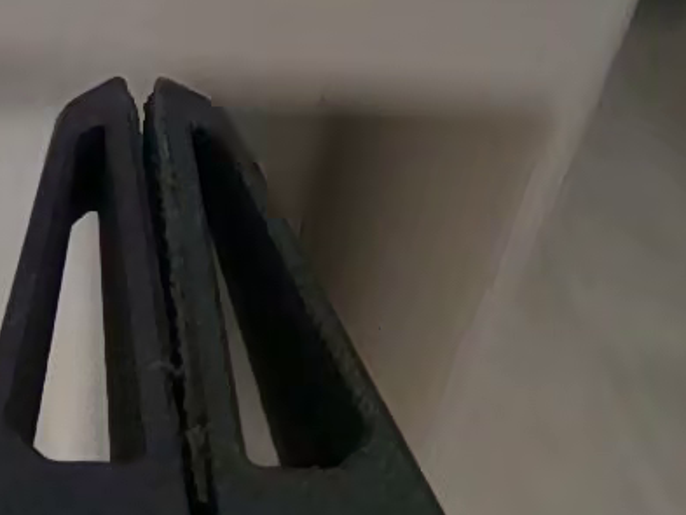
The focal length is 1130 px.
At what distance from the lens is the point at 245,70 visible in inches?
22.09

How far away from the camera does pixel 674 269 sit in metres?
1.89

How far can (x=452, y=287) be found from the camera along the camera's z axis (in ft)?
2.45

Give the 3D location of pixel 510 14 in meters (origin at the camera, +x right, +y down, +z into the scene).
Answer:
(0.076, -0.117, 0.574)

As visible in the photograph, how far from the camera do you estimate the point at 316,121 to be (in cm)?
100.7

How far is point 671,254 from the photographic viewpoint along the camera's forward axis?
6.279 ft

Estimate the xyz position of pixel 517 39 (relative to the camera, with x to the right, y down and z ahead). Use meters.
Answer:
(0.080, -0.107, 0.586)

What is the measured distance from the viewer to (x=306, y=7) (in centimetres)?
54.6

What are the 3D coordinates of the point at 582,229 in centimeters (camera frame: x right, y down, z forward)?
(34.9, -4.7, 190.4)

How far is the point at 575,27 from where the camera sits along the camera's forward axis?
588 mm

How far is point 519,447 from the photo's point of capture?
5.068ft

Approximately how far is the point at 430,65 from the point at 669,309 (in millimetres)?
1310

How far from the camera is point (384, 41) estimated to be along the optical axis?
0.57 meters
